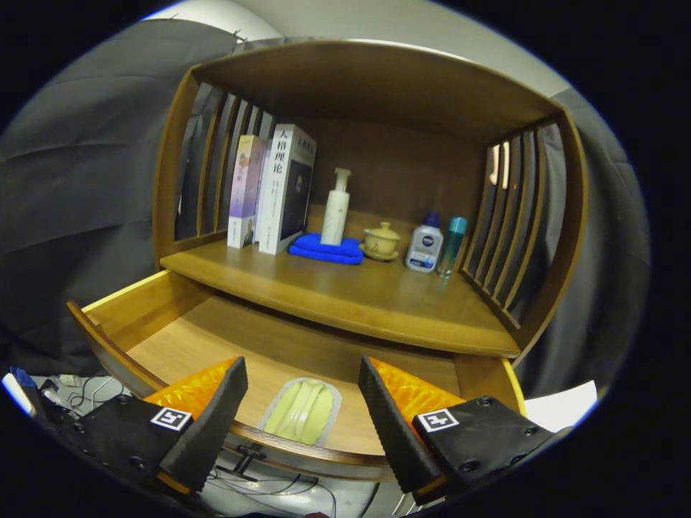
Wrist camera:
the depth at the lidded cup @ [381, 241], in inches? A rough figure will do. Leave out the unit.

18

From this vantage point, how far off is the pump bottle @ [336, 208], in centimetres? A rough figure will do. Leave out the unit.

45

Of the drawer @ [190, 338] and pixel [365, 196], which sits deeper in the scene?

pixel [365, 196]

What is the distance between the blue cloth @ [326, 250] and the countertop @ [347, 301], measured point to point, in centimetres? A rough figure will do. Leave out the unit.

16

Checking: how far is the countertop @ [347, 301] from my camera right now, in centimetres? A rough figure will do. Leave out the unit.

28

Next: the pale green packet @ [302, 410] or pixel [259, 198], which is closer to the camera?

pale green packet @ [302, 410]

